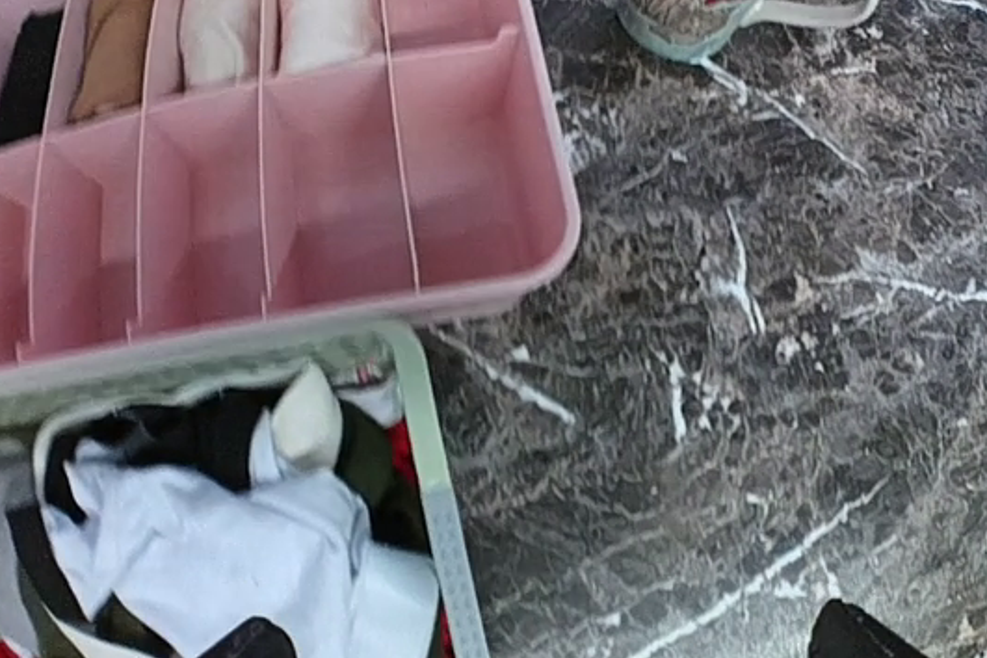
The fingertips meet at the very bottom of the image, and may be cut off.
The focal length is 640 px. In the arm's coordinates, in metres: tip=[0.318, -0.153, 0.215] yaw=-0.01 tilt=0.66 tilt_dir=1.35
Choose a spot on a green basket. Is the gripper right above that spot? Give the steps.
Green basket: pixel (434, 504)
Where the gripper would land: (483, 530)
Offset right in the picture ≈ -0.021 m
Offset up in the picture ≈ 0.018 m
Picture right, in the arm's axes = (cos(yaw), sin(yaw)) = (cos(-0.01), sin(-0.01)) = (1.000, -0.010)
Picture up, in the arm's axes = (-sin(yaw), cos(yaw)) = (0.010, 1.000)
Move = offset right × picture right + offset up × picture up = -0.021 × (1.000, -0.010) + 0.018 × (0.010, 1.000) = (-0.021, 0.018) m
Goal = tip + move = (0.318, -0.153) + (-0.021, 0.018) = (0.297, -0.135) m
Distance to move = √((-0.021)² + 0.018²) = 0.028 m
Lined up (within 0.02 m)? 0.028 ≥ 0.02, so no
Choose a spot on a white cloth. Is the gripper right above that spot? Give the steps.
White cloth: pixel (203, 549)
Where the gripper would land: (483, 530)
Offset right in the picture ≈ -0.115 m
Offset up in the picture ≈ -0.006 m
Picture right, in the arm's axes = (cos(yaw), sin(yaw)) = (cos(-0.01), sin(-0.01)) = (1.000, -0.010)
Picture up, in the arm's axes = (-sin(yaw), cos(yaw)) = (0.010, 1.000)
Move = offset right × picture right + offset up × picture up = -0.115 × (1.000, -0.010) + (-0.006) × (0.010, 1.000) = (-0.115, -0.005) m
Goal = tip + move = (0.318, -0.153) + (-0.115, -0.005) = (0.203, -0.158) m
Distance to move = √((-0.115)² + (-0.005)²) = 0.115 m
Lined up (within 0.02 m)? 0.115 ≥ 0.02, so no
